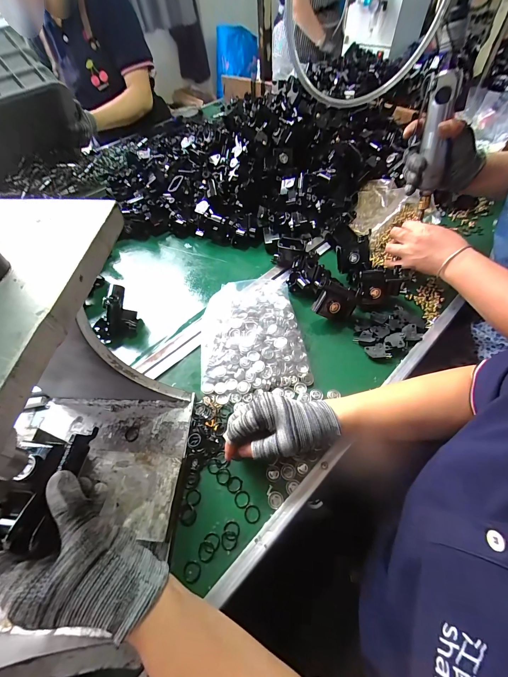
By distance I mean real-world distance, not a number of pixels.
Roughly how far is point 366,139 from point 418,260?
0.397 meters

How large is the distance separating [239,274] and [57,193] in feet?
2.135

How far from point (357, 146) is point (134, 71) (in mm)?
806

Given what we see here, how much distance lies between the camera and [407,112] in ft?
2.416

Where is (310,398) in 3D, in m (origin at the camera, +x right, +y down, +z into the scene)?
(0.079, 0.085, 0.393)

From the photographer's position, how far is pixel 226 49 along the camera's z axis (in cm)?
196.0

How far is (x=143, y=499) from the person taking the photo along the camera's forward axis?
11.89 inches

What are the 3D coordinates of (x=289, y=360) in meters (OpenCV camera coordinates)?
(0.054, 0.034, 0.422)

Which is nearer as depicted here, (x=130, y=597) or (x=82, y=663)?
(x=130, y=597)

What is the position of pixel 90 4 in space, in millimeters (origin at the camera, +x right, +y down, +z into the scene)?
(-493, -1007, 838)

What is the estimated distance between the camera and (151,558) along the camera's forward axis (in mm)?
215

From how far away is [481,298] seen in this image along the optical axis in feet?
1.275

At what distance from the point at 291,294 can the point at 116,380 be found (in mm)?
322

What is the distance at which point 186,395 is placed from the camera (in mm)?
387

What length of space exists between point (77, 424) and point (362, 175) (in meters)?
0.754

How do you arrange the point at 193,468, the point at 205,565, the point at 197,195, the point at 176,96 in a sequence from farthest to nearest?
the point at 176,96
the point at 197,195
the point at 193,468
the point at 205,565

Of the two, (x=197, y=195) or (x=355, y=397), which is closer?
(x=355, y=397)

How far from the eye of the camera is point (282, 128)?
636 mm

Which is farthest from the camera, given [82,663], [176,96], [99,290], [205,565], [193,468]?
[176,96]

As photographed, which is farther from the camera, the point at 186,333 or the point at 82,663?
the point at 186,333

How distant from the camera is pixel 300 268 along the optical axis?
0.498 metres

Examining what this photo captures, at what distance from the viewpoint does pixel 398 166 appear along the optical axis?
63.6cm

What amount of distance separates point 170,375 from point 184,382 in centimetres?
2.8
